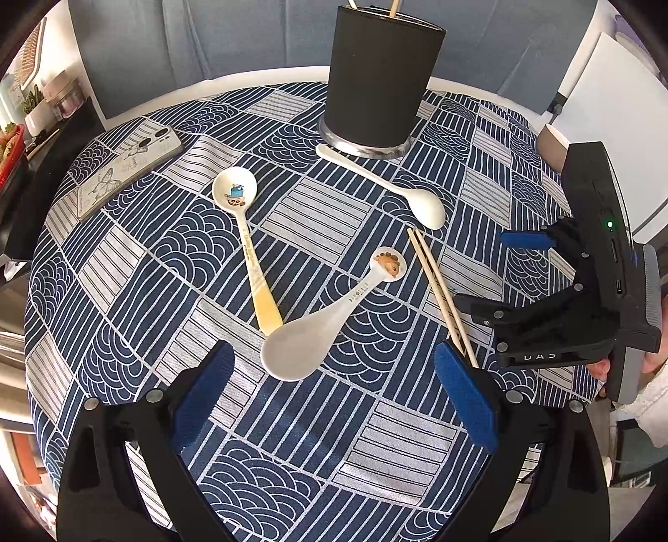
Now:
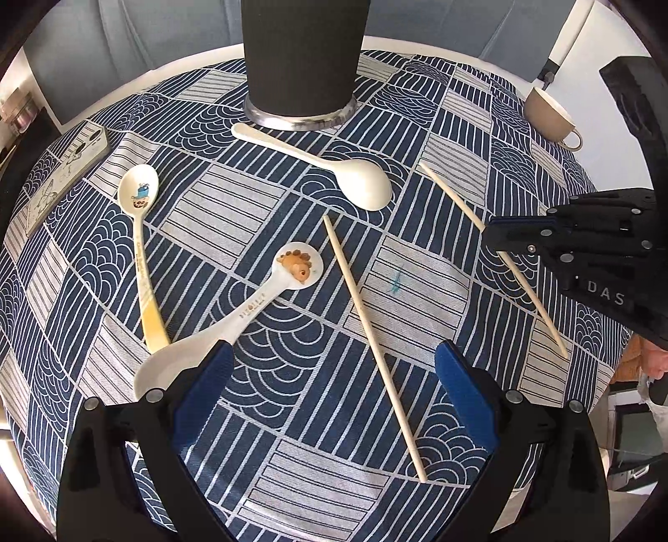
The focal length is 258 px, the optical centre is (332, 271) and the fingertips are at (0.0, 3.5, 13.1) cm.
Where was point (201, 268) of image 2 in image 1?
[309, 262]
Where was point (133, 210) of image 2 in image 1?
[230, 207]
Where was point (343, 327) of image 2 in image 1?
[422, 311]
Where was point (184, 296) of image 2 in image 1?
[293, 284]
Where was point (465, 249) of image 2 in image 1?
[498, 259]
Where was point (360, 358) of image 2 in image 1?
[434, 334]
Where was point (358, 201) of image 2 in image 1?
[426, 220]
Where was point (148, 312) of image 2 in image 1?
[260, 296]
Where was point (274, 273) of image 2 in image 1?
[372, 268]
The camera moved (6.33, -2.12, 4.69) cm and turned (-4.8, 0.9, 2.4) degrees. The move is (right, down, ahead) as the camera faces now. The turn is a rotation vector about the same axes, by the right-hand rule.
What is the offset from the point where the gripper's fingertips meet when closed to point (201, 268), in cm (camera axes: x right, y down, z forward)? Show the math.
Match in image 1: (309, 262)
Lens distortion: too large to triangulate
Estimated depth: about 15.3 cm
Right of the camera: about -8.6 cm
Down from the camera: about -0.2 cm
From the fingertips = (right, down, depth) - fingertips = (-8.6, -0.2, 15.3) - (0.0, 3.5, 13.1) = (-8.6, -3.7, 2.2) cm
Between the fingers? no
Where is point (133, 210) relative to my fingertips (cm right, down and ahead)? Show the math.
Match in image 1: (230, 207)
Lens distortion: too large to triangulate
Estimated depth: about 15.8 cm
Right of the camera: about -16.1 cm
Down from the camera: about -5.0 cm
From the fingertips = (right, down, depth) - fingertips = (-16.1, -5.0, 15.8) - (0.0, 3.5, 13.1) = (-16.1, -8.5, 2.7) cm
Between the fingers? no
